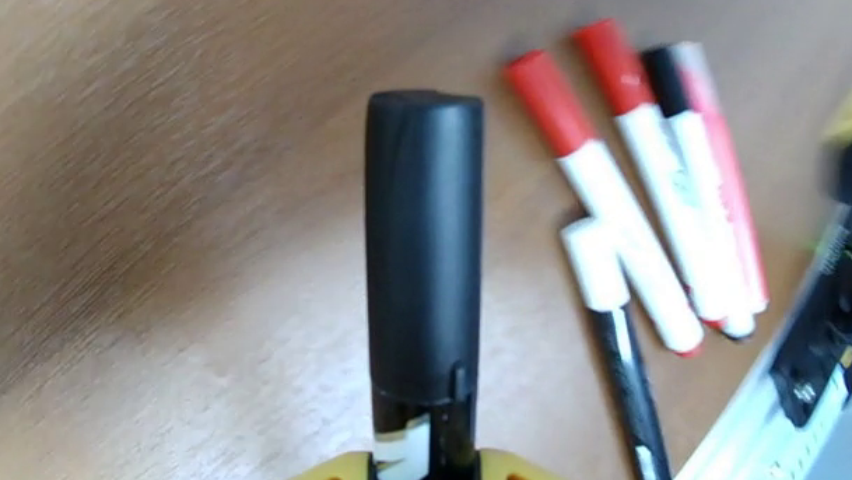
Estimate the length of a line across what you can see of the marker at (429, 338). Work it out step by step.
Real span ≈ 1.3 cm
Endpoints: (370, 338), (477, 338)
Span in pixels = 477 - 370 = 107 px
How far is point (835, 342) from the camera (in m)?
0.28
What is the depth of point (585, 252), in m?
0.21
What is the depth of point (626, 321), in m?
0.21
